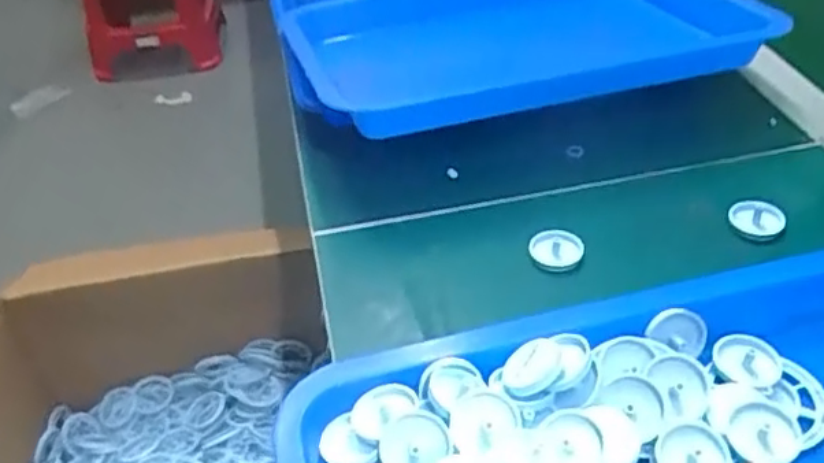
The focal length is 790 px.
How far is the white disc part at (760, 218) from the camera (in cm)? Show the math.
Endpoints: (727, 219), (787, 219)
Actual size ≈ 3.6 cm
Size in pixels = 787 - 727 = 60 px
Distance from the camera = focal length * actual size / size in pixels = 790 * 3.6 / 60 = 47.4 cm
